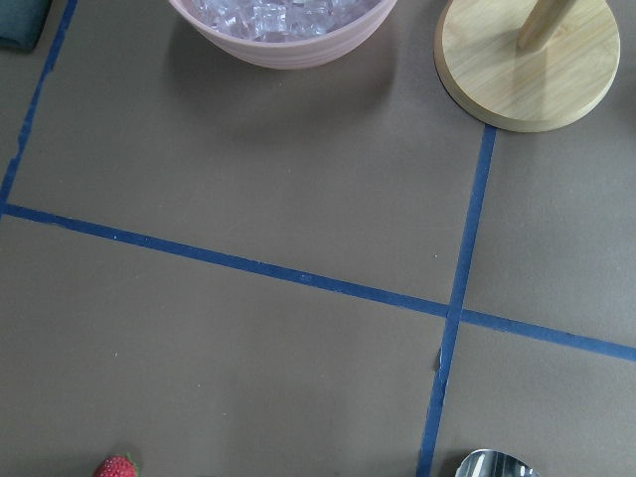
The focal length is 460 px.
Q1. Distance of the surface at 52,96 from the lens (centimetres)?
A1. 41.5

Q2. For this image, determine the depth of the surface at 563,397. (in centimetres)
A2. 34.3

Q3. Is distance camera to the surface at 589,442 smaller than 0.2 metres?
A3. Nope.

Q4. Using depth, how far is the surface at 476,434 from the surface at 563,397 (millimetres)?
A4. 71

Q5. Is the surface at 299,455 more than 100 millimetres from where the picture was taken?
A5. Yep.

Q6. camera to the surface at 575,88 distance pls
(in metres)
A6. 0.368

